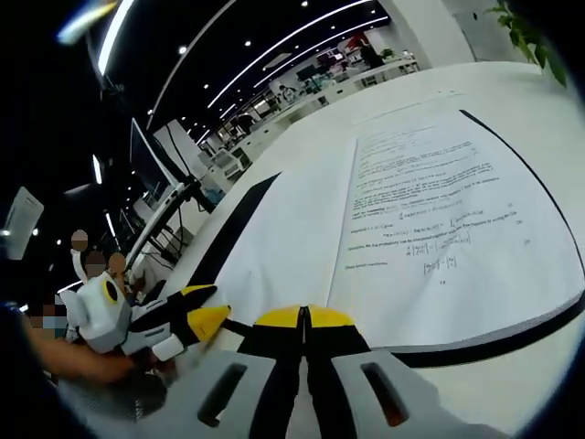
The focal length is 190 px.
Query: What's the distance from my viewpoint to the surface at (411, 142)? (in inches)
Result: 7.3
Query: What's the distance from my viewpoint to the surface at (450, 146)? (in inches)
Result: 5.6
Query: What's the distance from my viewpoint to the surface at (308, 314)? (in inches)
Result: 4.0
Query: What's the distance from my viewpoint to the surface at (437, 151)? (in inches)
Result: 5.9
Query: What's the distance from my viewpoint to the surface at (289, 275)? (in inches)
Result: 6.3
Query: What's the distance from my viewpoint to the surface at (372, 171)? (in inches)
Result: 7.6
